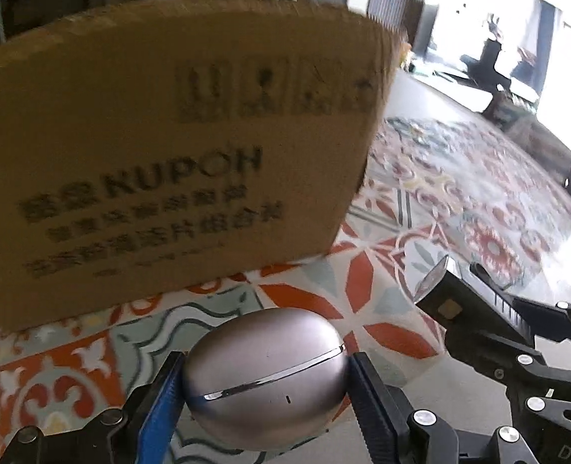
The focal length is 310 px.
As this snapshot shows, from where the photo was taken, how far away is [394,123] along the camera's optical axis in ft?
1.352

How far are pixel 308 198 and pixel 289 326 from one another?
74 millimetres

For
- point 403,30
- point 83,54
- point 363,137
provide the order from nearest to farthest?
point 83,54 < point 403,30 < point 363,137

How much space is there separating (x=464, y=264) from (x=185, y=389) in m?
0.235

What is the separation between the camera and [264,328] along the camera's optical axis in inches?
4.24

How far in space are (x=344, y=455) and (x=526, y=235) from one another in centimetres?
32.7

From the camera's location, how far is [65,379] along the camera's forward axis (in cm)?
12.6

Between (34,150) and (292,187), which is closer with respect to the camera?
(34,150)

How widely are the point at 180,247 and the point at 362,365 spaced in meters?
0.103

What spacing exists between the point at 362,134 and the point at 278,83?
0.052m

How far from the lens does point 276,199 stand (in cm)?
15.2

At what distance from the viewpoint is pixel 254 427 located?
0.291ft

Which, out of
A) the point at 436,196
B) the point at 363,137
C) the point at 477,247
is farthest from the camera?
the point at 436,196

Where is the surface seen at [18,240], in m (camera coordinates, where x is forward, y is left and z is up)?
(0.097, 0.115, 0.002)

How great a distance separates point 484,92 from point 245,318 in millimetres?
3978

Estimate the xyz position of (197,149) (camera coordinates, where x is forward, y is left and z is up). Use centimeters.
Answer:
(11.2, 3.3, 3.2)

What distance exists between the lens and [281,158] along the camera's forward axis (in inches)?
5.24

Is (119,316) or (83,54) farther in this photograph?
(119,316)

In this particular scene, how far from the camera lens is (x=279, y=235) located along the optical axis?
17.6 cm

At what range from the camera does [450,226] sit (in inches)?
10.39

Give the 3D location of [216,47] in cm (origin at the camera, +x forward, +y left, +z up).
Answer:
(8.6, 2.1, 6.1)

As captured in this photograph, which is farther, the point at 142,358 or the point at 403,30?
the point at 142,358

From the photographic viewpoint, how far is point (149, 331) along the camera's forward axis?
0.157m
